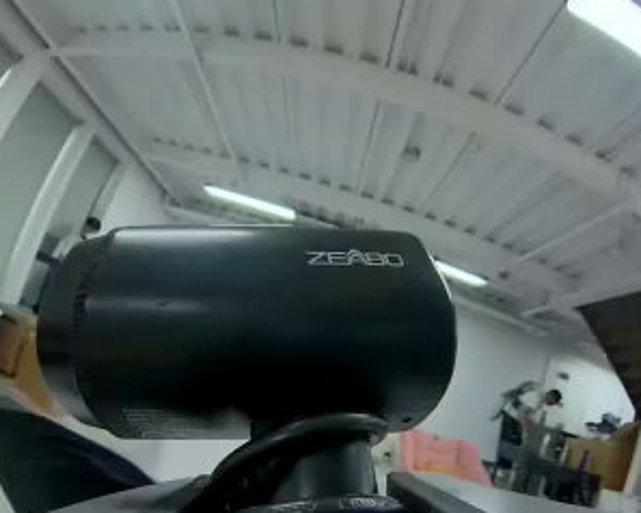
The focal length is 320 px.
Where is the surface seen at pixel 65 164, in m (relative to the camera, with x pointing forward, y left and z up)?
(3.020, 2.730, 1.111)

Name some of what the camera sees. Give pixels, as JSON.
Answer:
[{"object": "barrel", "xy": [255, 333]}]

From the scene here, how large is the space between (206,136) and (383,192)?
6.848ft

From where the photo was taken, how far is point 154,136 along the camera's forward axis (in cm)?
386.4

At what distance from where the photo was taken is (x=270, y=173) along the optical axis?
12.819 feet

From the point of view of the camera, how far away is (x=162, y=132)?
372.7 cm

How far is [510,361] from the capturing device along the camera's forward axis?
15.597 ft

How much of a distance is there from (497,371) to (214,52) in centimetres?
546.5

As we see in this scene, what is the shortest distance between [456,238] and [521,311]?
2101 mm

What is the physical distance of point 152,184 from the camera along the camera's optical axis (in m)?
4.67

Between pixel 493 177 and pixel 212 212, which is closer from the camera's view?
pixel 493 177

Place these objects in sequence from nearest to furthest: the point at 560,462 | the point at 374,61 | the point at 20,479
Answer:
the point at 20,479, the point at 374,61, the point at 560,462

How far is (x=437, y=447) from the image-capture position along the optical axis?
1.85 meters

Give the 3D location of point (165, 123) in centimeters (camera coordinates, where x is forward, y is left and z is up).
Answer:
(351.4, 174.7, 158.3)

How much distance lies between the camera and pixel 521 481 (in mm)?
2869

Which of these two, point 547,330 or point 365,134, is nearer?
point 365,134

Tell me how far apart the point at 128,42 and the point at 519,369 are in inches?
253.10

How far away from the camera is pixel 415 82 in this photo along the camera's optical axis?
2090 millimetres
